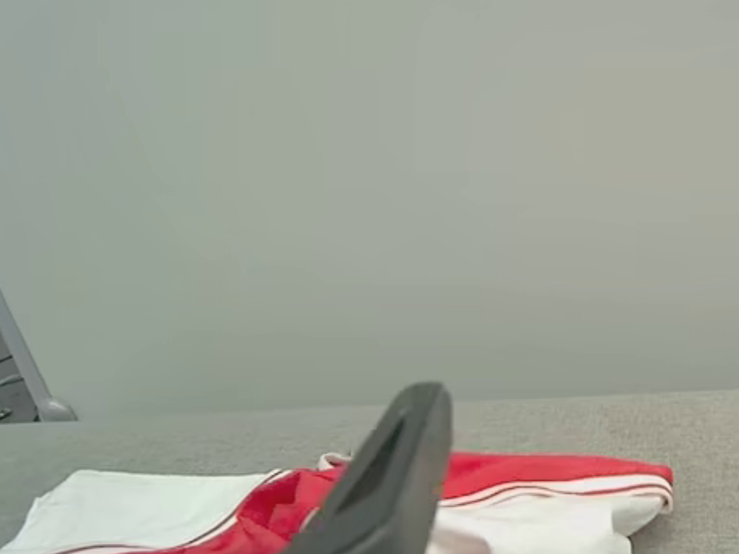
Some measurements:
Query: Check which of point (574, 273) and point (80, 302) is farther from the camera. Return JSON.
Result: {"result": "point (80, 302)"}
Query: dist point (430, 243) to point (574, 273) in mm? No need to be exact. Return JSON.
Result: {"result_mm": 128}
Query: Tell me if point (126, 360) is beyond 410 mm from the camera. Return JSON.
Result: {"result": true}
